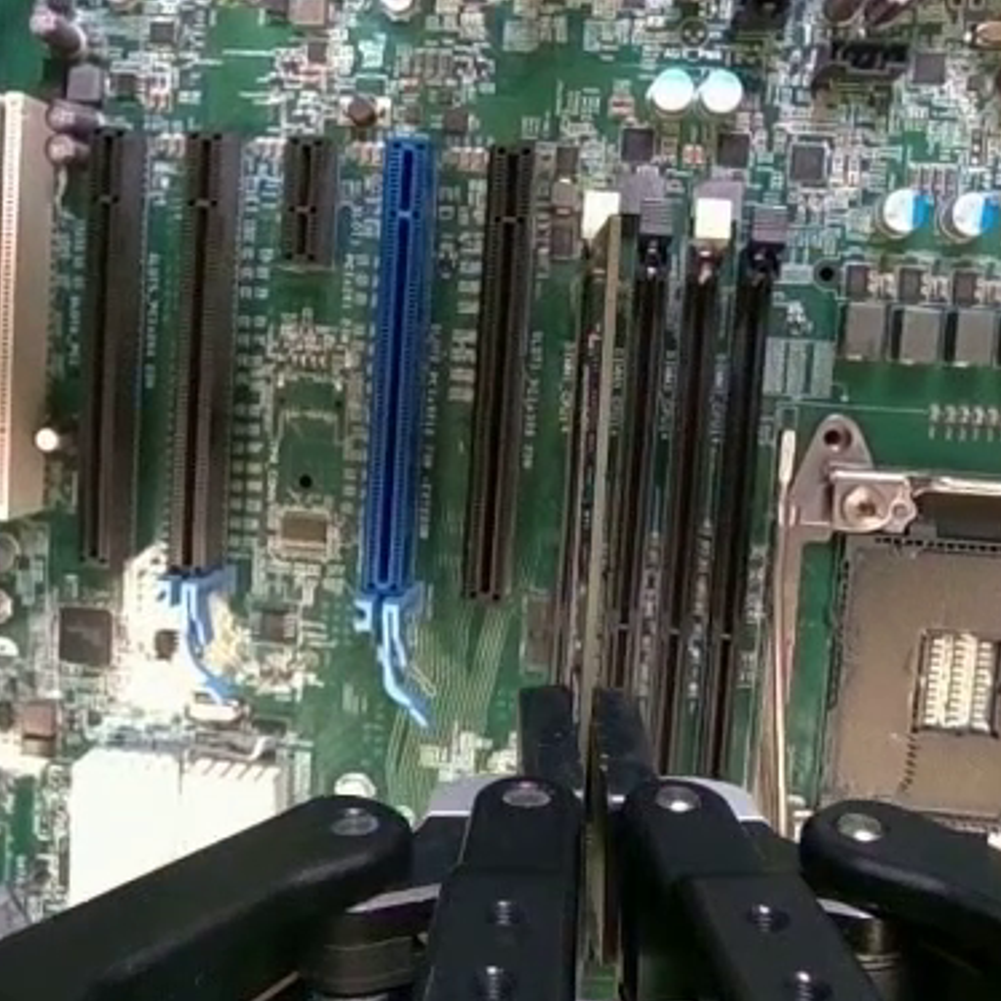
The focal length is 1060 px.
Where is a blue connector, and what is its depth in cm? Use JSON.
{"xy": [402, 359], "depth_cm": 20.4}
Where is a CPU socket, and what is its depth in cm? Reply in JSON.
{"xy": [964, 654], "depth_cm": 20.8}
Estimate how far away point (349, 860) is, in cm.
9.6
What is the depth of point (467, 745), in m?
0.219
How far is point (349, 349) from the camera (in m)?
0.216
